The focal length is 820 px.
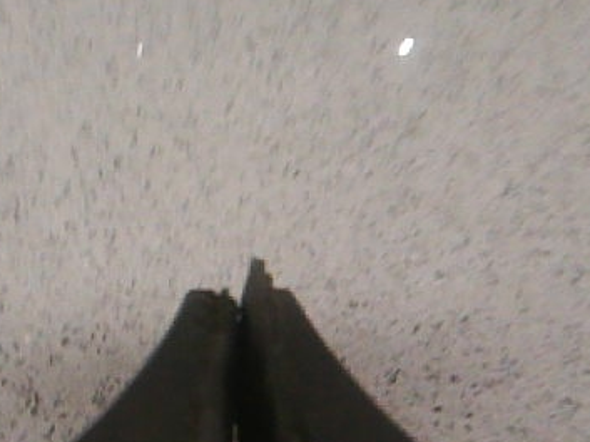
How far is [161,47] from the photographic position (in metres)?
0.31

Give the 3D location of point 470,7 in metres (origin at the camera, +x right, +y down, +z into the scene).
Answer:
(0.070, -0.085, 0.327)

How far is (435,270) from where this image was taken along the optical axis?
0.909 ft

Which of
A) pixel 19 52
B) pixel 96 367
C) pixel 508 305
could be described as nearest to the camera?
pixel 96 367

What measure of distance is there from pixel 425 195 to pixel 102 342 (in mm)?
120

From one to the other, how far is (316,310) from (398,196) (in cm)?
5.1

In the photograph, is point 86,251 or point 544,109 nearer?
point 86,251

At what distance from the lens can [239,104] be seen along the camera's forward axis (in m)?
0.30

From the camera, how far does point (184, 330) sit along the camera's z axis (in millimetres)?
107

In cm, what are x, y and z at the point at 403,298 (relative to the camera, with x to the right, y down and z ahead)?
(3.5, 2.5, 27.2)

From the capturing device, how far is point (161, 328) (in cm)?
26.0

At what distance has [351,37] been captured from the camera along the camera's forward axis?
1.035 ft

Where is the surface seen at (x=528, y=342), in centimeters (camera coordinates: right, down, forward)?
(7.4, 3.8, 26.9)

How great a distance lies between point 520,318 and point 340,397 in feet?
0.64

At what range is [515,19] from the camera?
0.33 m

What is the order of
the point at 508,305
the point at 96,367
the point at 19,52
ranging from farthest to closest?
the point at 19,52, the point at 508,305, the point at 96,367

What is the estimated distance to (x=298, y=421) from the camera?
0.277ft

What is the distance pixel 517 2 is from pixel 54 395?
0.750 feet

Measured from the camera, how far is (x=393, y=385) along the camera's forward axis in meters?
0.26

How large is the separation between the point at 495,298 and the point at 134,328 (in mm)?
117

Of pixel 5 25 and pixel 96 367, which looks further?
pixel 5 25

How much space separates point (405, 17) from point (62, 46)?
134 millimetres
